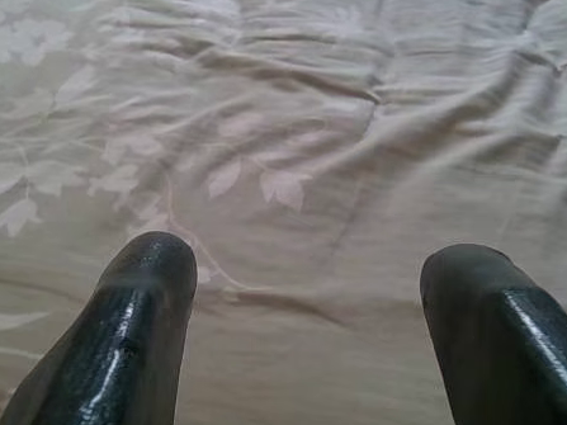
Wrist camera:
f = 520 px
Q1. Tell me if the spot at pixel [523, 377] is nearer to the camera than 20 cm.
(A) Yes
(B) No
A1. A

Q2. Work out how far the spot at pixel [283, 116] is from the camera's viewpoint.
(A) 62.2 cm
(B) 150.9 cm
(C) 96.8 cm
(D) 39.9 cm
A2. D

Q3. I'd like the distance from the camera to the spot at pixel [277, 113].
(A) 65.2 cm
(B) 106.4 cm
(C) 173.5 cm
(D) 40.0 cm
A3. D

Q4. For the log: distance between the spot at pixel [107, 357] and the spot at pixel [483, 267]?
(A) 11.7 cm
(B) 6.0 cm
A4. B

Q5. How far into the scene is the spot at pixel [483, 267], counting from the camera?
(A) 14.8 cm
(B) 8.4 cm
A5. B

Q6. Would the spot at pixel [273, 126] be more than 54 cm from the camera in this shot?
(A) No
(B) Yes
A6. A

